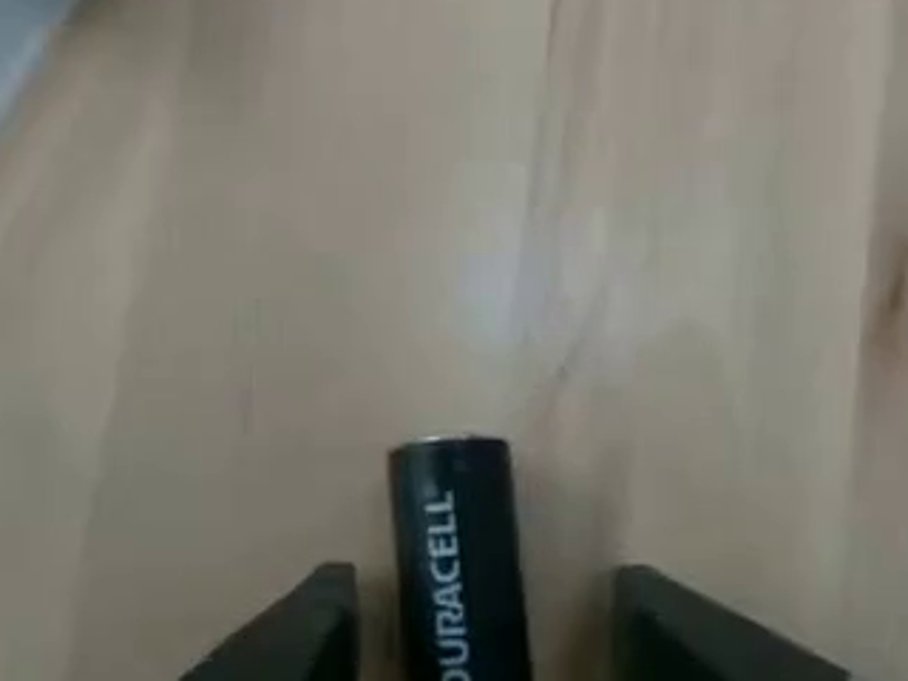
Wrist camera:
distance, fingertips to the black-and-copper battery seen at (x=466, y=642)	2.4 cm.
